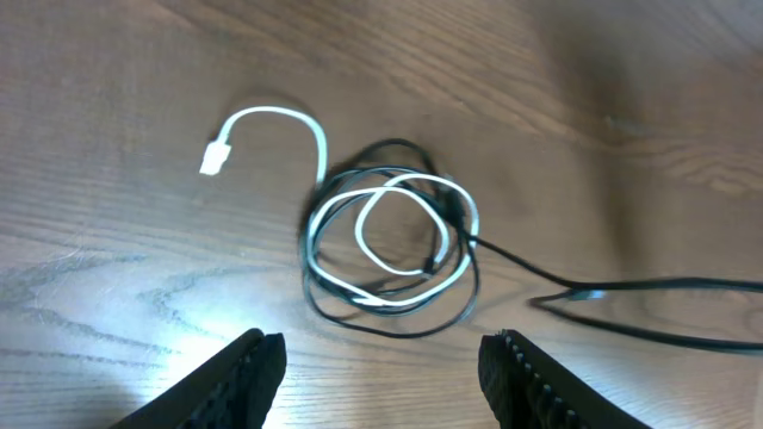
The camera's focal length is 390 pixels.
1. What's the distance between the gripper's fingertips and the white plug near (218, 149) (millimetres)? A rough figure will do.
271 mm.
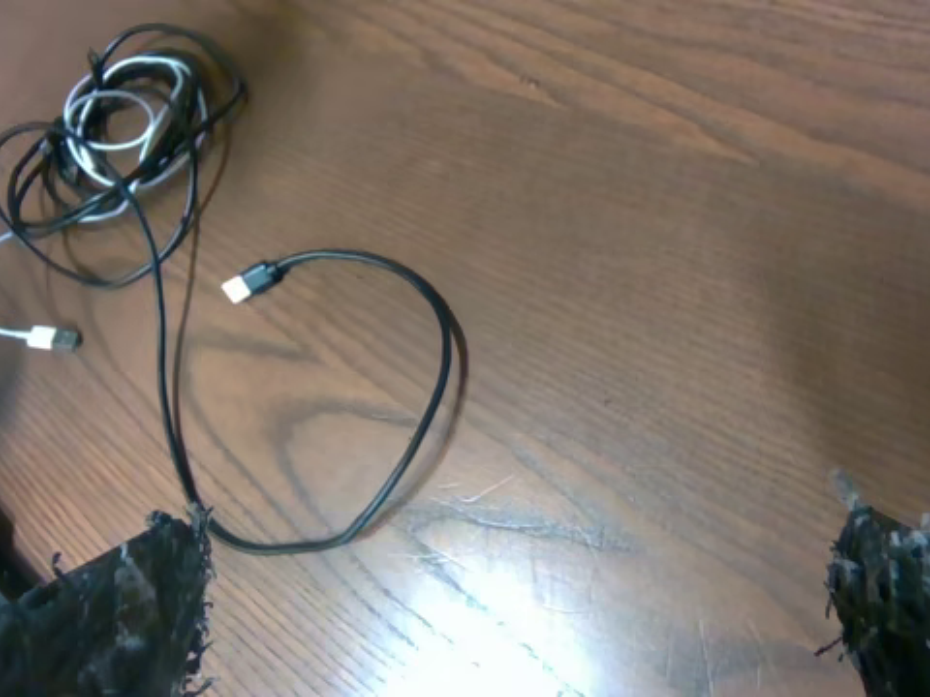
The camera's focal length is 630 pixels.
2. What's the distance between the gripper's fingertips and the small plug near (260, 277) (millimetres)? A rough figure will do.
320 mm.
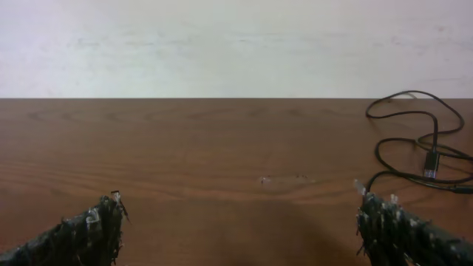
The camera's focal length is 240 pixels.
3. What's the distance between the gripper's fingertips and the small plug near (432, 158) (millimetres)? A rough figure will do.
432 mm.
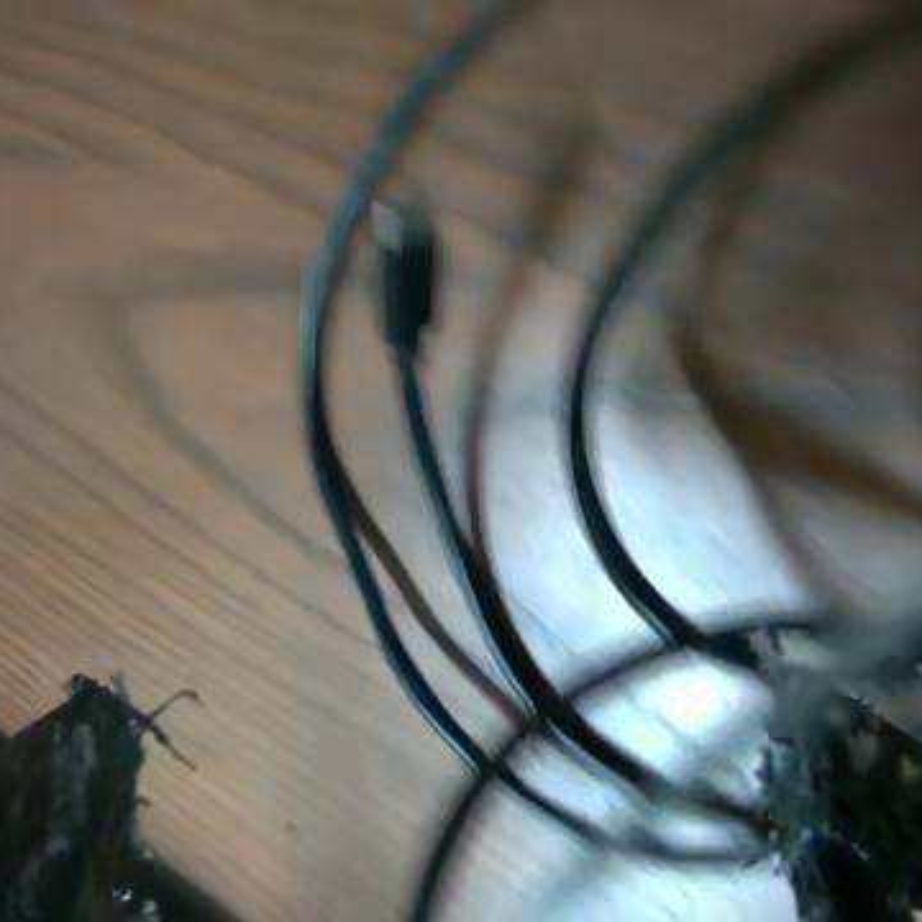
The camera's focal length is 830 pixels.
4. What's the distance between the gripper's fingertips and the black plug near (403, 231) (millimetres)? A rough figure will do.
108 mm.
